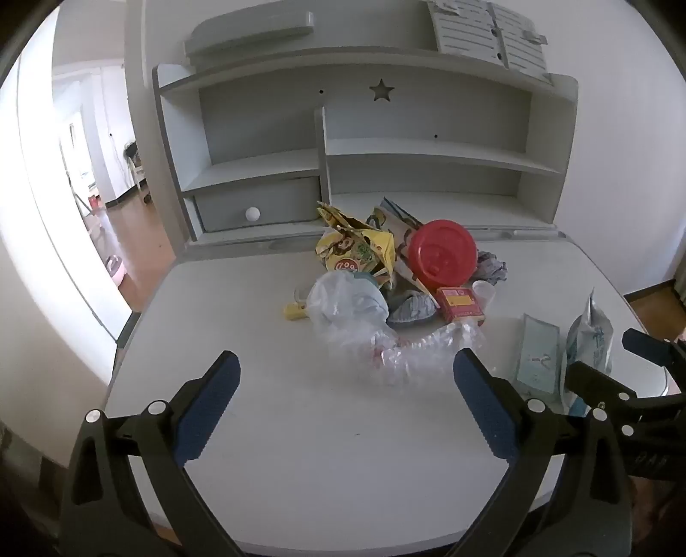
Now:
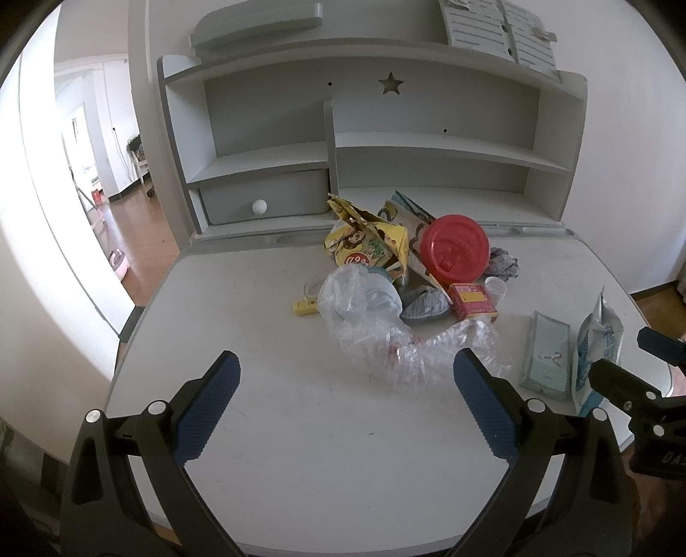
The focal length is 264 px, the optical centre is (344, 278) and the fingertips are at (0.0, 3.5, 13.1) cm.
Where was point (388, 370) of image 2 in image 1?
[373, 372]
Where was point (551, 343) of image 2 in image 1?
[540, 346]
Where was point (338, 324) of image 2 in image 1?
[325, 327]
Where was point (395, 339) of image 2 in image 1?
[379, 342]
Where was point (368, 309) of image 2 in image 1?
[354, 313]
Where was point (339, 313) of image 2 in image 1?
[327, 317]
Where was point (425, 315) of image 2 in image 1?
[412, 318]
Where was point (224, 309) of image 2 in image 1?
[218, 313]
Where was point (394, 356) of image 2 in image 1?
[378, 359]
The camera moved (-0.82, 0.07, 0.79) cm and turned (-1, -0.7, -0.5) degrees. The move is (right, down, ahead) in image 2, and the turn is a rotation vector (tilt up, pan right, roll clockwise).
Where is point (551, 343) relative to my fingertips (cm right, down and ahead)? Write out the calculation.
In image 1: (540, 346)
Lens distortion: too large to triangulate
Estimated depth ≈ 21.0 cm
Right of the camera ≈ 22.1 cm
Down from the camera ≈ 7.0 cm
Offset = (right, down, depth) - fingertips = (22.1, 7.0, 21.0) - (0.0, 3.5, 13.1) = (22.1, 3.5, 7.9) cm
Between the fingers? no
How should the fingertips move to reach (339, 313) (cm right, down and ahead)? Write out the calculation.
In image 1: (327, 317)
Lens distortion: small
Without the rotation = (327, 317) rotated by (1, 0.7, 0.5) degrees = (330, 312)
Shift in x = 330 - 339 = -9 px, too small to triangulate
Estimated depth ≈ 21.4 cm
Right of the camera = (x - centre x) × depth / focal length = (339 - 344) × 21.4 / 264 = -0.4 cm
Down from the camera = (y - centre y) × depth / focal length = (313 - 278) × 21.4 / 264 = 2.8 cm
Offset = (right, down, depth) - fingertips = (-0.4, 2.8, 21.4) - (0.0, 3.5, 13.1) = (-0.4, -0.7, 8.3) cm
Between the fingers? no
